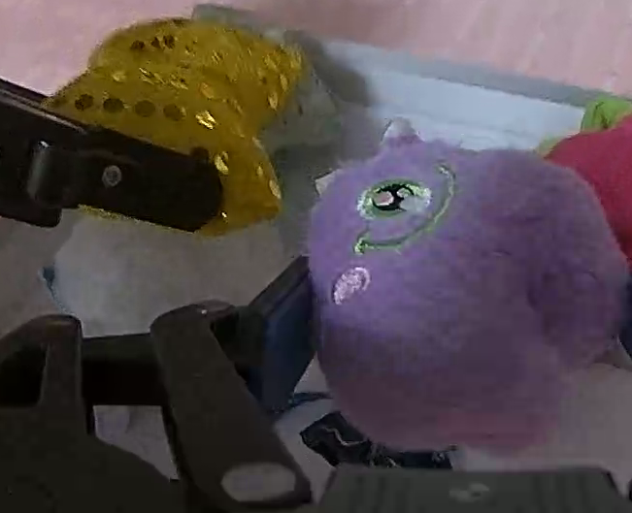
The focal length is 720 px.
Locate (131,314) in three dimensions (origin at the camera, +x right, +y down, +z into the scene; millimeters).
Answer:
(-58, 20, 222)

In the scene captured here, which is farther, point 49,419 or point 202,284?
point 202,284

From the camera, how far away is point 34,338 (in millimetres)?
91

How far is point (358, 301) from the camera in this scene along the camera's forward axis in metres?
0.120

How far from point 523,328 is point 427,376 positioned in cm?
1.8

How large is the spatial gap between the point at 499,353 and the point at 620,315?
0.024m

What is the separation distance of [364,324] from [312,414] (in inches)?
4.60

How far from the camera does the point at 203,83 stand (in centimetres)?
23.6

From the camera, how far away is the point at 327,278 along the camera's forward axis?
0.125 meters

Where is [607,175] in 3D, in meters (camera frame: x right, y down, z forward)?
(0.077, -0.020, 0.180)

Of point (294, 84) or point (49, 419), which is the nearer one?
point (49, 419)

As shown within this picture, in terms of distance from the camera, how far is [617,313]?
117 mm

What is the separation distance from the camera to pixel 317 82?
0.296 metres

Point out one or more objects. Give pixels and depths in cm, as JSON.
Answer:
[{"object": "yellow bow", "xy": [188, 92], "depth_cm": 22.8}, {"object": "round purple plush", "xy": [462, 287], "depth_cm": 11.5}]

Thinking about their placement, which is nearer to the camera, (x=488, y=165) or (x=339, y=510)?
(x=339, y=510)

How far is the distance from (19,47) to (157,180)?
321 millimetres

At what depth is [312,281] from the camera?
0.128 meters

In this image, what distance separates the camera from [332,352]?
0.121m
